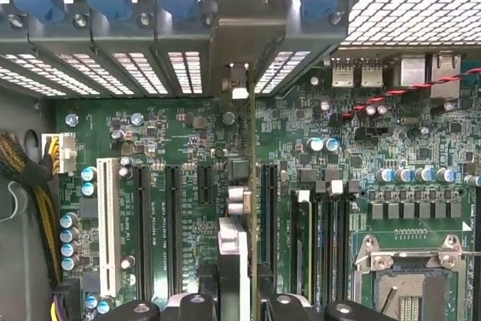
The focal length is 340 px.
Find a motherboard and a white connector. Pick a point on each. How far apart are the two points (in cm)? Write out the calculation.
Motherboard: pixel (366, 190), depth ~ 22.1 cm
White connector: pixel (66, 139), depth ~ 19.9 cm
Gap in the image plane ~ 19.1 cm
Depth gap = 22.1 - 19.9 = 2.2 cm
Distance = sqrt(gap in the image plane**2 + depth gap**2) = sqrt(19.1**2 + 2.2**2) = 19.2 cm
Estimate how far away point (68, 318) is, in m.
0.199
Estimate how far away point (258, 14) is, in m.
0.102
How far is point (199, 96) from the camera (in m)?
0.213
